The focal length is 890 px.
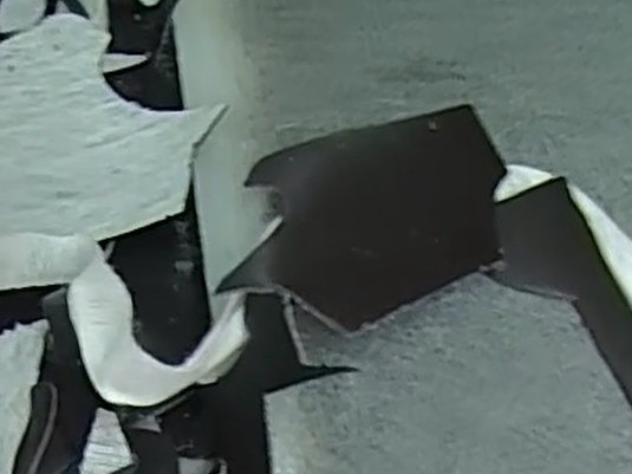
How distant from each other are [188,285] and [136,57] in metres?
0.122

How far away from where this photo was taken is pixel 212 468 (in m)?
0.332

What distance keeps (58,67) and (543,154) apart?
0.691 ft

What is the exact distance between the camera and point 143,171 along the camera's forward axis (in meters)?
0.392

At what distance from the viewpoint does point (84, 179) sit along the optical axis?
39.4 cm

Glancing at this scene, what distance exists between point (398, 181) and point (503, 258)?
5.9 cm

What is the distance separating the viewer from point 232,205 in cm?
37.2

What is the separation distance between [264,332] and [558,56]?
194mm

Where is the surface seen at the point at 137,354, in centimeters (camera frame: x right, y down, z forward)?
(-5.7, 3.8, 29.1)

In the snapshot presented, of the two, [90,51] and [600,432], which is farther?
[90,51]

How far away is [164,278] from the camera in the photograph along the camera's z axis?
1.299 feet

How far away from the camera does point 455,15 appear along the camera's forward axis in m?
0.420

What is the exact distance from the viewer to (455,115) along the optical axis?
1.295ft

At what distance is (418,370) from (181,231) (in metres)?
0.125

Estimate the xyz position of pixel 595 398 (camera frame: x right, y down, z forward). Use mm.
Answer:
(105, 61, 325)

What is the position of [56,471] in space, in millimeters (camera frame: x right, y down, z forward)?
(-99, 90, 341)

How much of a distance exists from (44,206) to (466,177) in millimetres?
179

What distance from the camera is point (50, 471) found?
0.340 meters

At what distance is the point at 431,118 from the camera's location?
1.291 ft
